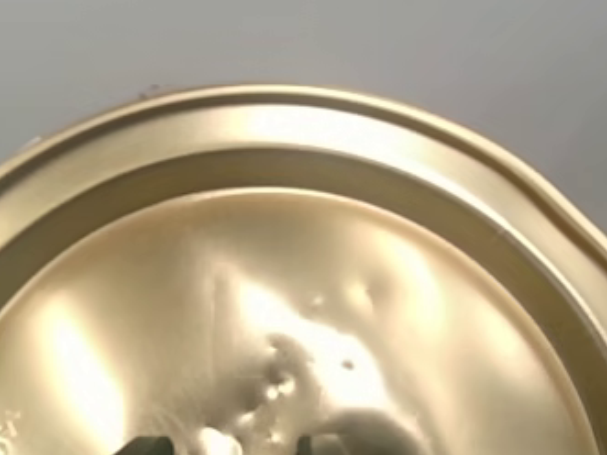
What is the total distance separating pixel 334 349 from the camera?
14.2cm

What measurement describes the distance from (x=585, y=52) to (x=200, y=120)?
36.8 cm

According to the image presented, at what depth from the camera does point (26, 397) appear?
0.467 ft

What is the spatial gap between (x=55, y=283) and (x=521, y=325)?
9.5 centimetres

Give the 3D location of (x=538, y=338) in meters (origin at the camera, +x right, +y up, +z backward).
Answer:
(0.046, -0.022, -0.138)

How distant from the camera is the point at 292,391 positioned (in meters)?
0.139

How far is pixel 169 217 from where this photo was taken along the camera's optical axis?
0.150m

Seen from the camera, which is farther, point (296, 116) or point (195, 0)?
point (195, 0)

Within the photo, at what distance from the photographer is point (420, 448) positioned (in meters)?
0.135

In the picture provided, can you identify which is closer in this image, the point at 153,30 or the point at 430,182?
the point at 430,182

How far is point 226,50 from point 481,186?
25.6 cm

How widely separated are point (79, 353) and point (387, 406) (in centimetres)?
6.3

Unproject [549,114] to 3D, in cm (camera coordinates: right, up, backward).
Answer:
(15.6, 7.1, -45.7)

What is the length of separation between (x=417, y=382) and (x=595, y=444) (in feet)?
0.117

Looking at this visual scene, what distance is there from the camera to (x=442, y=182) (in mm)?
137

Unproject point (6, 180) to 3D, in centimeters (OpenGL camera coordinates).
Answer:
(-6.0, 0.9, -14.5)

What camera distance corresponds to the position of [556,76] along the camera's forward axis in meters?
0.446

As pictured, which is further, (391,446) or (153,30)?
(153,30)

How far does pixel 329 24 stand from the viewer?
0.380 meters

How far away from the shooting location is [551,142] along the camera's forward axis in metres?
0.468

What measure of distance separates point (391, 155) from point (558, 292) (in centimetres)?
4.1
